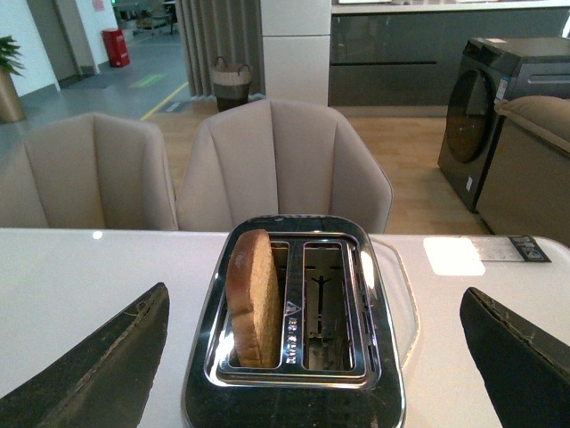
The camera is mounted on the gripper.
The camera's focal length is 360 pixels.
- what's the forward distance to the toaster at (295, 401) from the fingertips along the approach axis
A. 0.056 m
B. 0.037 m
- A. 0.056 m
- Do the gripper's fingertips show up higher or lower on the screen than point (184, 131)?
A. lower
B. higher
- A. lower
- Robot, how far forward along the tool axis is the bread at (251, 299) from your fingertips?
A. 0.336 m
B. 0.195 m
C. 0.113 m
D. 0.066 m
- C. 0.113 m
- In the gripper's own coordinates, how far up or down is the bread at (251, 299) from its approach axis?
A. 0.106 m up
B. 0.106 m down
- B. 0.106 m down
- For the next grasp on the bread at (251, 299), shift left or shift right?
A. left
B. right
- A. left
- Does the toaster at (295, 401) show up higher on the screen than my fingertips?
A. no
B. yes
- A. no
